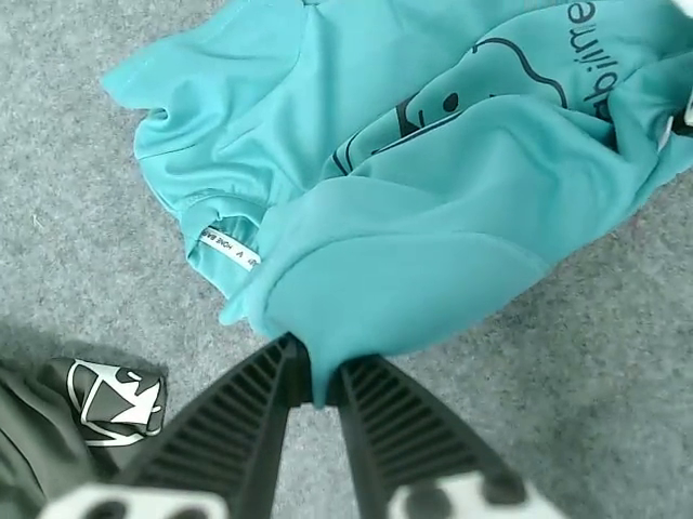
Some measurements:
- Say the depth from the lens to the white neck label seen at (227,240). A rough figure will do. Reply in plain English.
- The white neck label seen at (227,240) sits about 10in away.
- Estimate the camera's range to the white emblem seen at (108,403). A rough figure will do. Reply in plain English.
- Approximately 11in.
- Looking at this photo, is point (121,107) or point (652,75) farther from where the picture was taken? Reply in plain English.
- That would be point (121,107).
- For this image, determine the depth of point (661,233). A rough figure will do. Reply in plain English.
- 10in, roughly.
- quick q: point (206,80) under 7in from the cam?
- no
